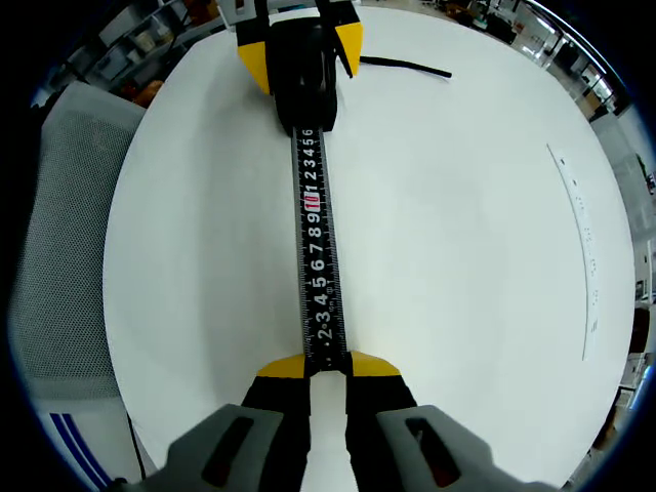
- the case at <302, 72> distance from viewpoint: 10 centimeters
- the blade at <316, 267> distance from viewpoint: 12 centimeters
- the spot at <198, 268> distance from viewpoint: 14 centimeters
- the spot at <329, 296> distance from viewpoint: 12 centimeters
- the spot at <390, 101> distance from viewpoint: 16 centimeters
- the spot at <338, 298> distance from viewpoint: 12 centimeters
